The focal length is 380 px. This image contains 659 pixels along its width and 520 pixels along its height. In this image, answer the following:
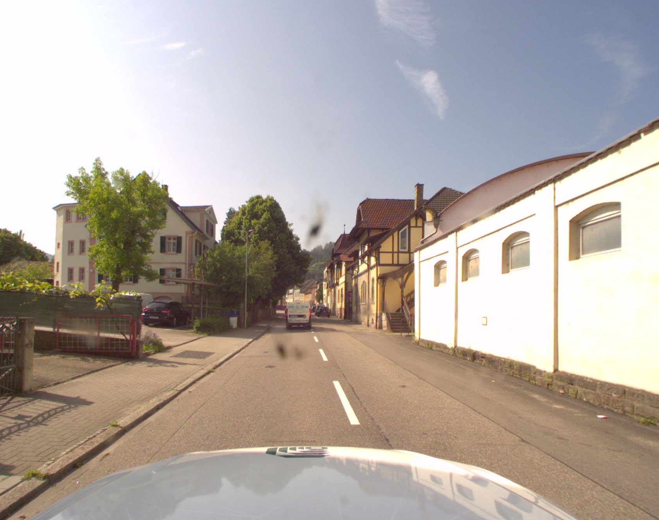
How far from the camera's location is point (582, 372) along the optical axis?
675 centimetres

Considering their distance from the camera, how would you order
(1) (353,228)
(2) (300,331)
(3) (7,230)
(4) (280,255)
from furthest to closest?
(3) (7,230), (4) (280,255), (1) (353,228), (2) (300,331)

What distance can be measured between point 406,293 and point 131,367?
860 inches

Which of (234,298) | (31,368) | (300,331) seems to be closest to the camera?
(31,368)

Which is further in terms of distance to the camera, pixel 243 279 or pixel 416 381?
pixel 243 279

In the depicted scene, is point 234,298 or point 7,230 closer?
point 234,298

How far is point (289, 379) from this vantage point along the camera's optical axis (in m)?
7.62

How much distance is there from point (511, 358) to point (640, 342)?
3.45m

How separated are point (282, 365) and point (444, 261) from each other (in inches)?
287

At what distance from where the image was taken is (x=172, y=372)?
7794 millimetres

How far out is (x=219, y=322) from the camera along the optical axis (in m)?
19.2

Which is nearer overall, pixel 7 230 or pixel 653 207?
pixel 653 207

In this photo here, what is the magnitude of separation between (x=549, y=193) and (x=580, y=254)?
136 cm

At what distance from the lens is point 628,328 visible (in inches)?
235

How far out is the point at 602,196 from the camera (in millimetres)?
6667

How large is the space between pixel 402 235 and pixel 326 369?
24.5 metres

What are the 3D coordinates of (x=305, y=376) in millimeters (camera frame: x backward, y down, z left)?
(-8017, 2524, 548)

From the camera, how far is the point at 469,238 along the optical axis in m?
11.6

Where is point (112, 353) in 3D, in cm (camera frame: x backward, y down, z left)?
(-957, 251, 597)

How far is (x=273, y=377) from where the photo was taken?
7877mm

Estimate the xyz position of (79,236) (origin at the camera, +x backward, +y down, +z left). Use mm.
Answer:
(-37410, -2432, 26189)

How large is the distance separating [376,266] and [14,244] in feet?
221

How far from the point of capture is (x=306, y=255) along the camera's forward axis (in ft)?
140
